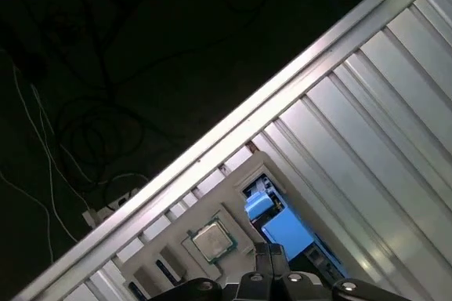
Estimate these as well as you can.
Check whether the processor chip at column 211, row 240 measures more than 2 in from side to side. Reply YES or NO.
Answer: NO.
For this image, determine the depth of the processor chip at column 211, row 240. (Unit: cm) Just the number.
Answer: 32.3
